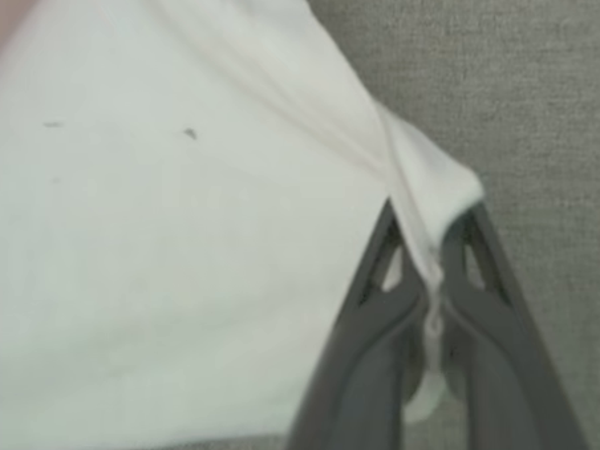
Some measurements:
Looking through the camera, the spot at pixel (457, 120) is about 17 centimeters away.
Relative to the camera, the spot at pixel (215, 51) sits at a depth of 17 centimeters.
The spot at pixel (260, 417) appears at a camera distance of 16 centimeters.
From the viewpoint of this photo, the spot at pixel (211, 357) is 16 centimeters away.
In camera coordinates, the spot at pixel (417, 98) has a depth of 18 centimeters.
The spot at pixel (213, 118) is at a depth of 17 centimeters.
